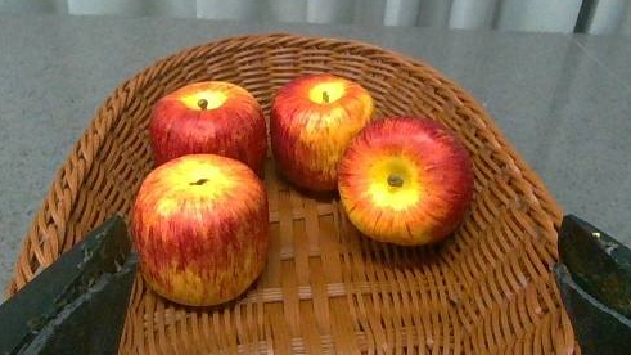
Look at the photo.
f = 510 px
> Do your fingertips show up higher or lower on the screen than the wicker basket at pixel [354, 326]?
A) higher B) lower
A) higher
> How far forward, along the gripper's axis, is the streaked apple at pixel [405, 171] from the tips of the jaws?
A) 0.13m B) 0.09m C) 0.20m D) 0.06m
A) 0.13m
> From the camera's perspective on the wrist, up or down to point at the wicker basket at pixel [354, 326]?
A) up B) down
B) down
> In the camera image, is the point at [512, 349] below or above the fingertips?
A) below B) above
A) below
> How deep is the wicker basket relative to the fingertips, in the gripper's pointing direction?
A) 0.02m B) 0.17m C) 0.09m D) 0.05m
C) 0.09m
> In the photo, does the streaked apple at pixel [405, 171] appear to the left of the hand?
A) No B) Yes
A) No
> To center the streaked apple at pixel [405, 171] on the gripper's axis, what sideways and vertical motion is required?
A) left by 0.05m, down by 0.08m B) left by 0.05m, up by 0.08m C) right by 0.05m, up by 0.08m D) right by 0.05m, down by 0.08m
D) right by 0.05m, down by 0.08m
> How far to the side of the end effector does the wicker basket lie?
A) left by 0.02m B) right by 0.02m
B) right by 0.02m
